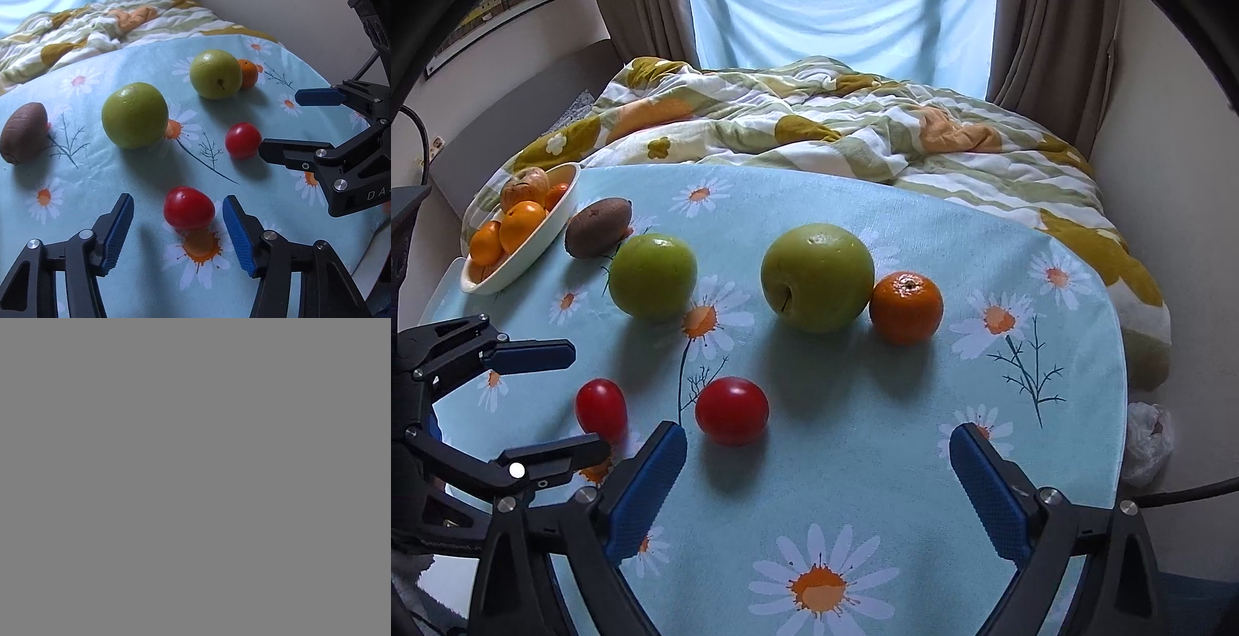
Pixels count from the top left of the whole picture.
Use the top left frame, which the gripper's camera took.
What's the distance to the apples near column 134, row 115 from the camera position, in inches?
From the viewpoint of this photo, the apples near column 134, row 115 is 4.7 inches away.
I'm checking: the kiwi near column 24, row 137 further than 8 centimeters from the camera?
Yes
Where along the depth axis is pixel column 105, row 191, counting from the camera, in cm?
Measured from the camera, pixel column 105, row 191 is 13.2 centimeters away.
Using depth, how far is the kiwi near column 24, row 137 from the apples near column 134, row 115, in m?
From the kiwi near column 24, row 137 to the apples near column 134, row 115 it is 0.100 meters.
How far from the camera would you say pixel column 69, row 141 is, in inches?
Pixel column 69, row 141 appears at a camera distance of 5.7 inches.
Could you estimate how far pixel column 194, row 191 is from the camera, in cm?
The z-distance from the camera to pixel column 194, row 191 is 12.2 centimeters.
